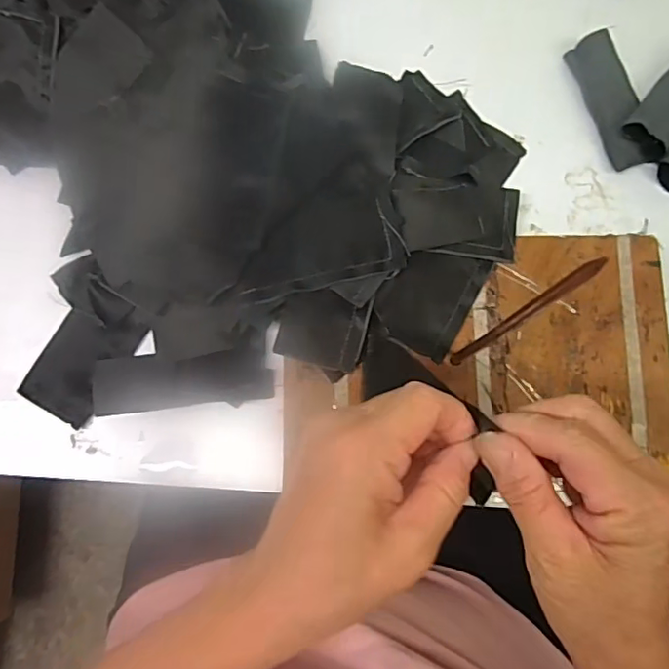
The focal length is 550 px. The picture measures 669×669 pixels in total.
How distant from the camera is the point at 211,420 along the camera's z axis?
380mm

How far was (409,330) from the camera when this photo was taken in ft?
1.240

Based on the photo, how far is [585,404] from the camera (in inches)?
9.12

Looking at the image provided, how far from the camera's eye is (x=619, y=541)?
20.1cm

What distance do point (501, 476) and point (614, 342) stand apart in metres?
0.211

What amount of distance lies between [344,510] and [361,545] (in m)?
0.014

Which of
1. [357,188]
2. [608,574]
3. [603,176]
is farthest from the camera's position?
[603,176]

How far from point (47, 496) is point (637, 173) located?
1.156m

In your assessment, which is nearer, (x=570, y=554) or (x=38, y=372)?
(x=570, y=554)

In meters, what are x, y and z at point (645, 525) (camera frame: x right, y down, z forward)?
(0.111, 0.068, 0.196)

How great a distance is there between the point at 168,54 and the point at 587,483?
39.8cm

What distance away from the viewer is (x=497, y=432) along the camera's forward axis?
0.225 m

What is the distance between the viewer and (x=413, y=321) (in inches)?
14.93

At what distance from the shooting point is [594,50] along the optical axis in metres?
0.401

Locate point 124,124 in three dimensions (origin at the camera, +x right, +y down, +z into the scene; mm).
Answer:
(-144, -146, 381)

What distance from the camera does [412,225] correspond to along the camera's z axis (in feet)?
1.234

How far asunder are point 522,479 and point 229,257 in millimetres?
226

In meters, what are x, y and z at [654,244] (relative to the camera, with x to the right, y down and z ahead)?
(0.237, -0.067, 0.393)

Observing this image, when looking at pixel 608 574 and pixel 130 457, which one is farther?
pixel 130 457

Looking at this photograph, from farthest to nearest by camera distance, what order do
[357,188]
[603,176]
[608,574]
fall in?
[603,176] > [357,188] > [608,574]

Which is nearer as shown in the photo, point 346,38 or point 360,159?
point 360,159

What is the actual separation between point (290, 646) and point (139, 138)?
1.054 ft

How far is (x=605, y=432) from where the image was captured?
22.6cm
